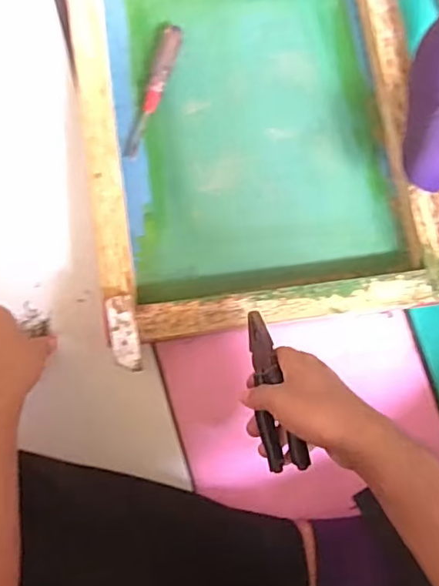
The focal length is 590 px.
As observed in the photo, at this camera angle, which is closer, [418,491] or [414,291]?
[418,491]

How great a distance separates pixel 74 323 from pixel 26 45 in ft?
1.10

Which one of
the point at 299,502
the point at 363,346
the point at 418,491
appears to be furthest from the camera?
the point at 363,346

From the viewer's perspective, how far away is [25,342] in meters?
0.53

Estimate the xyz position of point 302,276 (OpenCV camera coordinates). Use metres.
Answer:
(0.094, -0.019, 0.666)

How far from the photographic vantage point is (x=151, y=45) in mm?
687

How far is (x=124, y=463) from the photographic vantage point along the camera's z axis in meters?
0.61

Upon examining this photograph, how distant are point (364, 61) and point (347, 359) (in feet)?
1.13

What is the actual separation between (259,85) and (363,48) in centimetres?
13.0

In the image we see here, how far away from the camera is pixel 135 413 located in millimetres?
614

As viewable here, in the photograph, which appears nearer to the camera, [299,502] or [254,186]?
[299,502]

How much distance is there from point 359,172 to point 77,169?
1.040 feet

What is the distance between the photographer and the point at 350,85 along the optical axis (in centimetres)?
67.7

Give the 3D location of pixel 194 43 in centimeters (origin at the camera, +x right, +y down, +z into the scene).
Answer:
(-2.9, -28.7, 67.9)

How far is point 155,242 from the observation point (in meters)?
0.64

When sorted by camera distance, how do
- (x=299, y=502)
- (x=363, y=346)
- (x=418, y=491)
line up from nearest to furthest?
(x=418, y=491) < (x=299, y=502) < (x=363, y=346)

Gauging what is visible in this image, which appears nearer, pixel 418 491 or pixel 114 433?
pixel 418 491

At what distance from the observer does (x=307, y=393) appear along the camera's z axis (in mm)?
477

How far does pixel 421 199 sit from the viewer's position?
0.63 m

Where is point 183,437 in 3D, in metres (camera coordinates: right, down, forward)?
(-0.037, 0.151, 0.609)

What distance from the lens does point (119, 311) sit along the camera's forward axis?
58.0 centimetres

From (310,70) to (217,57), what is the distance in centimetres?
10.9

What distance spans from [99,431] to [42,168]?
0.30 m
